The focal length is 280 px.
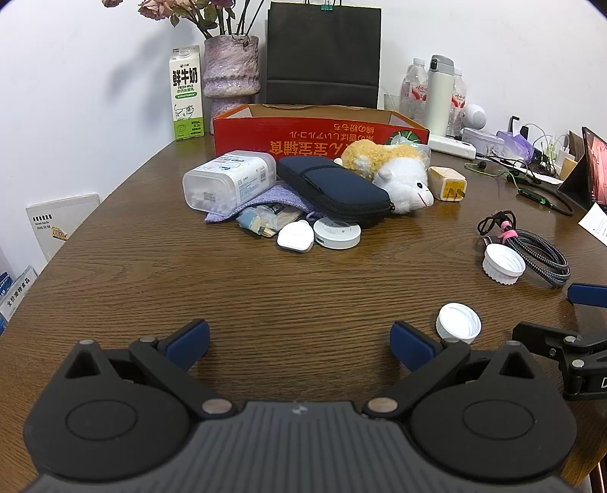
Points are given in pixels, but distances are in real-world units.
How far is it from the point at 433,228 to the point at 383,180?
0.070m

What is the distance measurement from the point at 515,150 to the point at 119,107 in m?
1.095

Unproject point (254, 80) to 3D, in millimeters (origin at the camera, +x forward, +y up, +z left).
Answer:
(547, 389, 106)

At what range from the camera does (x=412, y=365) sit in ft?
0.364

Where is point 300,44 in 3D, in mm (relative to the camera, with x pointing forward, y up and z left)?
(501, 461, 1)

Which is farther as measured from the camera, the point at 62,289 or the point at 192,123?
the point at 192,123

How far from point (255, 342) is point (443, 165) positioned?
47.9 cm

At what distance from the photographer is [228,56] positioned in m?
0.483

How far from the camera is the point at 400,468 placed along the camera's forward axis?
0.039 metres

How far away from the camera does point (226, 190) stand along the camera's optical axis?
246 millimetres

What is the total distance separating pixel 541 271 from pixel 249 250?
0.257 meters

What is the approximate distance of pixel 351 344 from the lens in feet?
0.504

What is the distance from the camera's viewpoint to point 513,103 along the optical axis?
2.168 ft

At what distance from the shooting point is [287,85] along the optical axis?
1.801 feet

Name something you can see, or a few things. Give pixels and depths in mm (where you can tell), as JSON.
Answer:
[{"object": "round white disc", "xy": [337, 234], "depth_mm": 233}, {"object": "dark zip case", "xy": [336, 192], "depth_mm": 237}, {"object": "clear plastic container", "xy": [228, 180]}, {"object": "small white charger", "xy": [295, 237], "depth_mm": 222}, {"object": "wooden table", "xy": [266, 288], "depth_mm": 190}]

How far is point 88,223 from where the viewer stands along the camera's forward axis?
26.9cm

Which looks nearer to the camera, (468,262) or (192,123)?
(468,262)

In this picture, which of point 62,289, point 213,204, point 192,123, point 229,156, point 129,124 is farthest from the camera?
point 129,124
